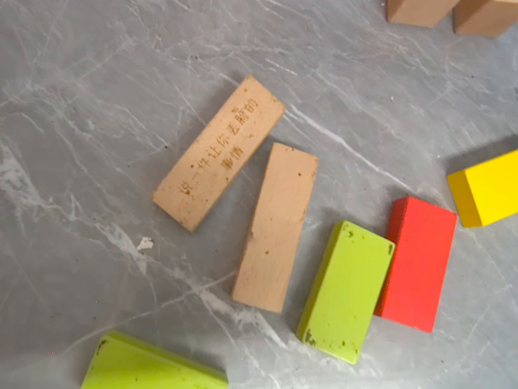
[request] Width of the red block at column 418, row 264 greater than 6 centimetres? Write 1 for yes and 0 for no.
[reply] 0
[request] What's the biggest dimension of the red block at column 418, row 264?
[reply] 6.0 centimetres
[request] So how far away from us is the red block at column 418, row 264 in this picture?
[reply] 17.8 centimetres
[request] If I drew a straight line from the lime green block at column 346, row 290 to the red block at column 418, row 264, how long would it be?
[reply] 4.1 centimetres
